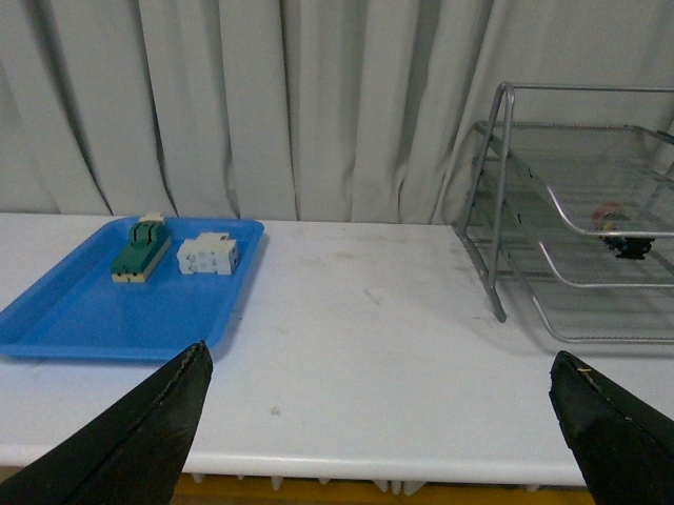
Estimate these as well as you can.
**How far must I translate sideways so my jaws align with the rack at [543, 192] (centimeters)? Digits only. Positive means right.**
20.1

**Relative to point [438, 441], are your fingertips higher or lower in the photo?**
Higher.

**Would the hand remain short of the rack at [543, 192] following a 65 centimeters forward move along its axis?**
No.

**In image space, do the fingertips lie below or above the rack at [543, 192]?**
Below.

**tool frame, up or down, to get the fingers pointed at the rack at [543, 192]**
down

